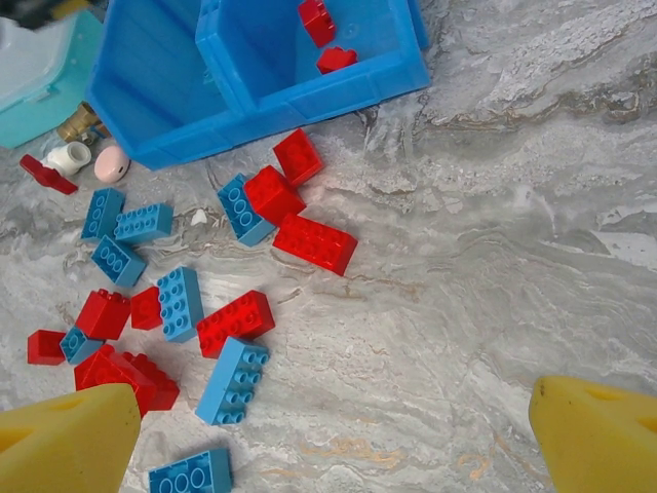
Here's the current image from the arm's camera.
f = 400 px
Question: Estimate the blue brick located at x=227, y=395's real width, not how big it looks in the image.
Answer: 1.4 inches

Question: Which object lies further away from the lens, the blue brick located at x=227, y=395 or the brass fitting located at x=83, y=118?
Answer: The brass fitting

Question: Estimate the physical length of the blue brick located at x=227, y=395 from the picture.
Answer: 2.4 inches

